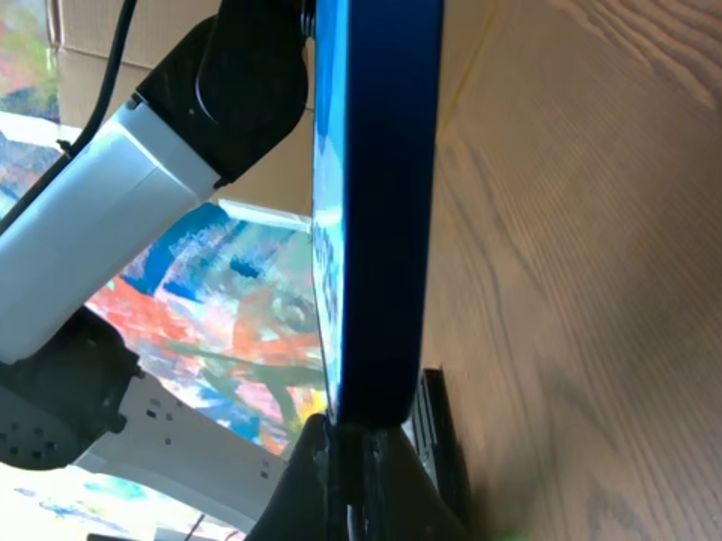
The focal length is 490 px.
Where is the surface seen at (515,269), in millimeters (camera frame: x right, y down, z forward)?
(150, -1, 484)

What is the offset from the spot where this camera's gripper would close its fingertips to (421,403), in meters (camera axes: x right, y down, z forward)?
(0.078, 0.126, 0.499)

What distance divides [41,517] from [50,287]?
5.768 feet

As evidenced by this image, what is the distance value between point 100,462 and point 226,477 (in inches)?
3.64

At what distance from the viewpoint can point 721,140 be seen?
29.1cm

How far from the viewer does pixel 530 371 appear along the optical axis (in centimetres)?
42.8

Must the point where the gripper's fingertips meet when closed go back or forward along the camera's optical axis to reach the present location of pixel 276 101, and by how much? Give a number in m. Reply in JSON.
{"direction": "forward", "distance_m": 0.113}

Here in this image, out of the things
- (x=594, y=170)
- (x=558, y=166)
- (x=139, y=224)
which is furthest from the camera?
(x=558, y=166)

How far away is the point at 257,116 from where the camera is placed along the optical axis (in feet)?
0.686

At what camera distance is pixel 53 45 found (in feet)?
2.270

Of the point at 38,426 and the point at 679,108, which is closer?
the point at 38,426

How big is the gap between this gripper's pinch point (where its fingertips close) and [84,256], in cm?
22.0

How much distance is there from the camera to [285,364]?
1.163 meters

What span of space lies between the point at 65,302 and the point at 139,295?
80.4 cm

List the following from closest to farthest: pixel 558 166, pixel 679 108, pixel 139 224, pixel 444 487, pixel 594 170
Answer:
pixel 139 224
pixel 679 108
pixel 594 170
pixel 558 166
pixel 444 487

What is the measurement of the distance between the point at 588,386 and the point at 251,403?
3.395 feet

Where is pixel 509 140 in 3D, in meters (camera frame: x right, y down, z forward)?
(0.166, -0.146, 0.556)

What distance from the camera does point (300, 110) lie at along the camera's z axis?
21.4 cm

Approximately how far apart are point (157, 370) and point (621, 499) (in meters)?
1.086

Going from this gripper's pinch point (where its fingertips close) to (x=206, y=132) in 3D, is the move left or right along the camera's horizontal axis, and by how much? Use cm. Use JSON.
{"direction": "left", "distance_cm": 6.7}

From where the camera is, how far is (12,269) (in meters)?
0.253

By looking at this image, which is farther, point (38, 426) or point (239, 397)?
point (239, 397)

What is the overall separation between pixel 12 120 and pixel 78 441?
2.311 ft

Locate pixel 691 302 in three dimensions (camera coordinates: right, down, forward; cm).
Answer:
(18.9, 1.9, 28.8)

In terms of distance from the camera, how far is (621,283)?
34.4 centimetres

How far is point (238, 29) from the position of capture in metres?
0.194

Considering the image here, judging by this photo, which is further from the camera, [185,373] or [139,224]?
[185,373]
